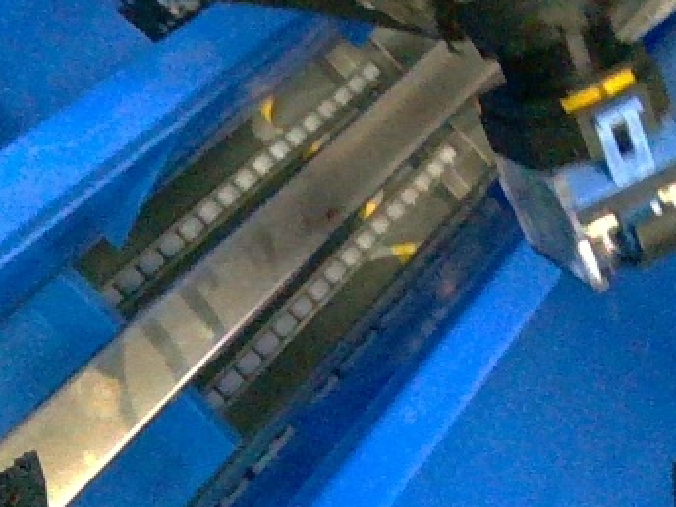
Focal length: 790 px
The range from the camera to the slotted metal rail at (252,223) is 0.382 metres.
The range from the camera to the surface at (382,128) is 0.442 metres.
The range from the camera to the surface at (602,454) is 0.452 metres.
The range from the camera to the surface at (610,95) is 0.164 metres.
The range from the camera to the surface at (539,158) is 0.172 metres.
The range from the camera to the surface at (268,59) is 0.242 metres.
